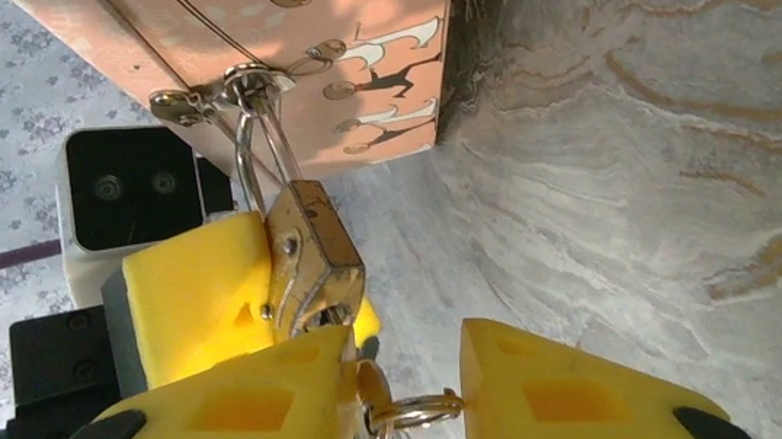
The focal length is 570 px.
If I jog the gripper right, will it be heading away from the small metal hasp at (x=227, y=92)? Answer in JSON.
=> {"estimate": true}
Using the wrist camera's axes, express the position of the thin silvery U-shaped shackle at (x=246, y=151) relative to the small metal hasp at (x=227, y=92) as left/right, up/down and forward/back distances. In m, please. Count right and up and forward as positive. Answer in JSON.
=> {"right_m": 0.005, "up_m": -0.016, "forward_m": 0.001}
